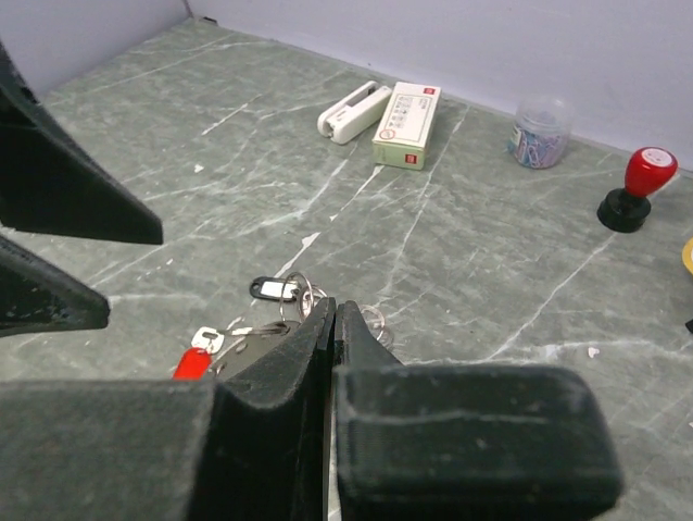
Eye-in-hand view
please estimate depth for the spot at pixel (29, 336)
37.3 centimeters or so.
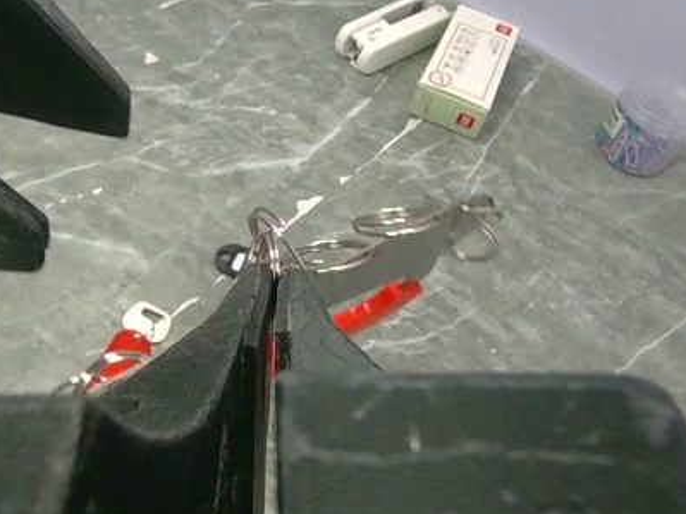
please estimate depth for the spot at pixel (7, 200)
11.8 centimeters or so.
